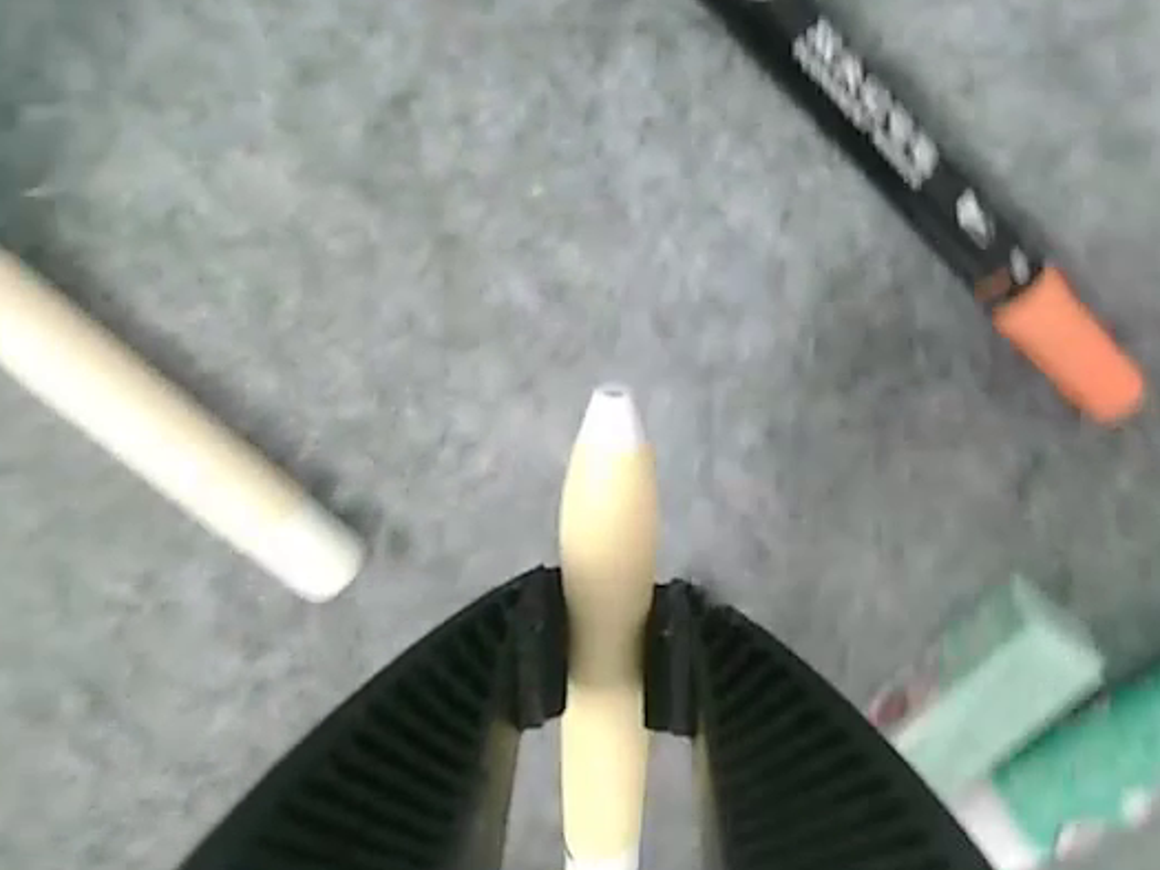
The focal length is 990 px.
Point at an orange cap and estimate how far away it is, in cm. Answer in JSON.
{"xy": [1072, 347], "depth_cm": 14.6}
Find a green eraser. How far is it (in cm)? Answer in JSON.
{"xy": [988, 687], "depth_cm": 16.8}
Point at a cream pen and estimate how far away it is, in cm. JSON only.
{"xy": [606, 533], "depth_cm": 11.7}
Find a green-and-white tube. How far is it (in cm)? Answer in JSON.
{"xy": [1154, 720], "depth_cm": 17.0}
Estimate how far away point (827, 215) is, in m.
0.148
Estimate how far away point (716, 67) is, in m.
0.139
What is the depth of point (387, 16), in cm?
13.6
